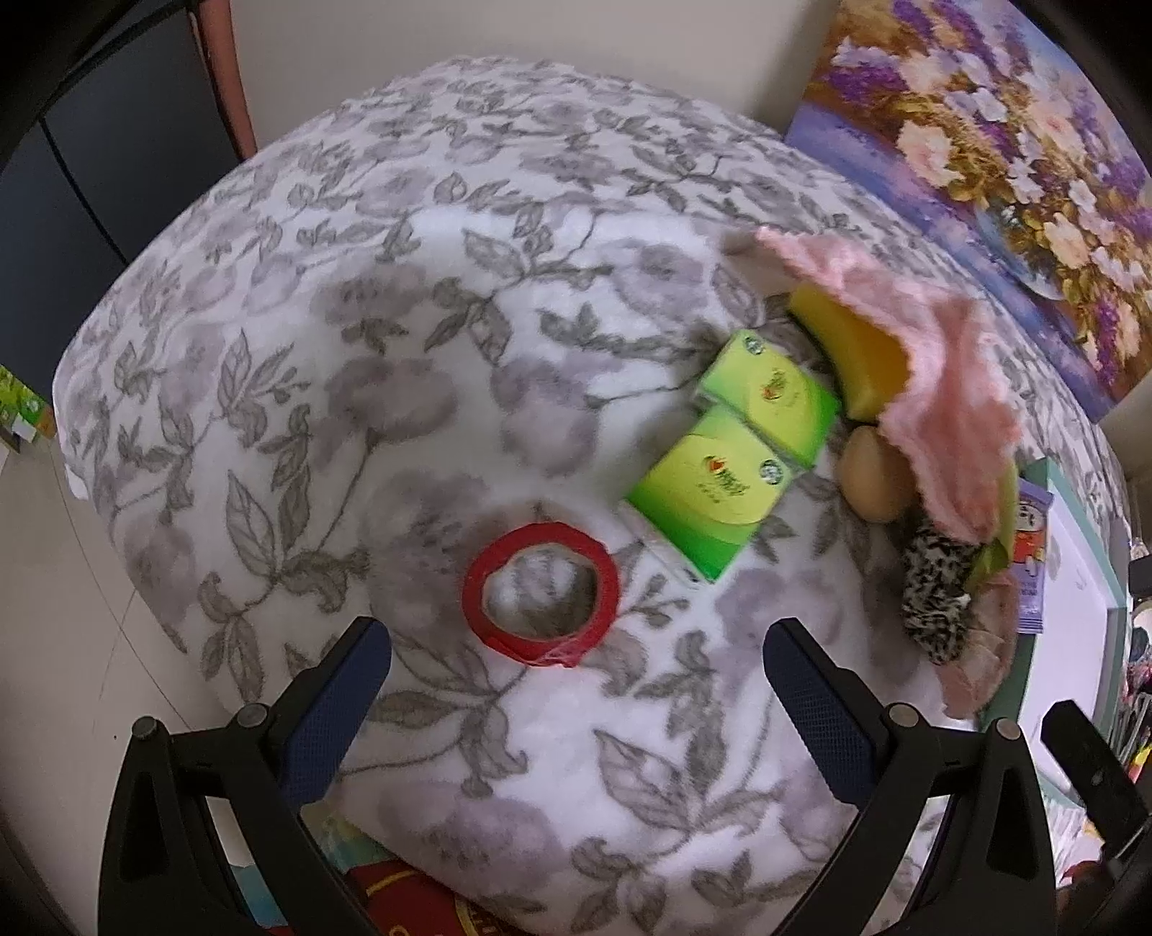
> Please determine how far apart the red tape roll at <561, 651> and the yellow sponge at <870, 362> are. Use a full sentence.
The red tape roll at <561, 651> and the yellow sponge at <870, 362> sit about 8.0 in from each other.
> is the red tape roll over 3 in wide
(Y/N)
N.
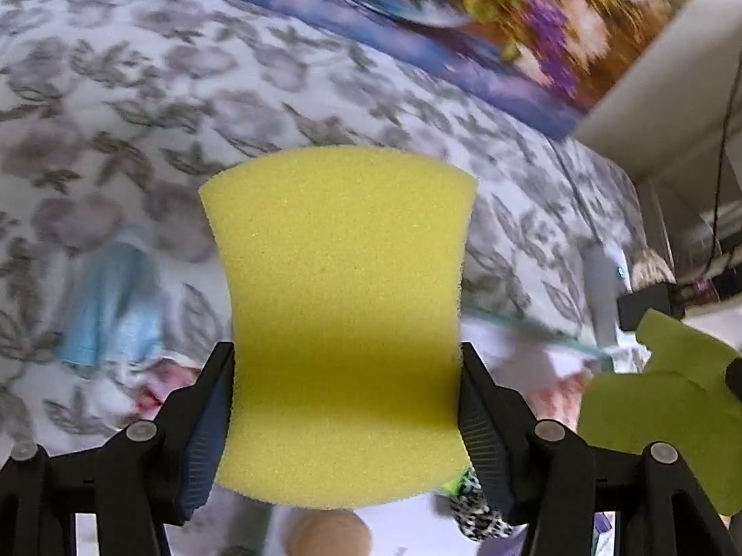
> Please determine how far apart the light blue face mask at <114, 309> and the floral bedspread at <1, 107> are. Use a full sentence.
The light blue face mask at <114, 309> and the floral bedspread at <1, 107> sit about 9.0 in from each other.
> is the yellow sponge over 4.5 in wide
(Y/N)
N.
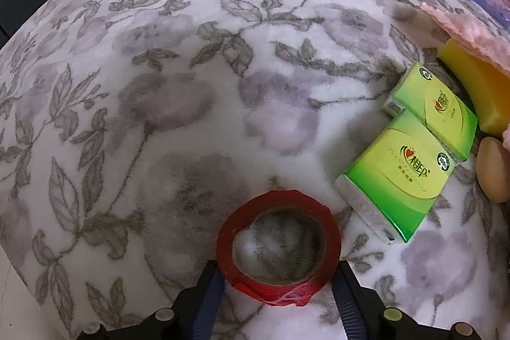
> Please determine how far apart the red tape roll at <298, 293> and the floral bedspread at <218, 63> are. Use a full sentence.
The red tape roll at <298, 293> and the floral bedspread at <218, 63> sit about 5.9 in from each other.
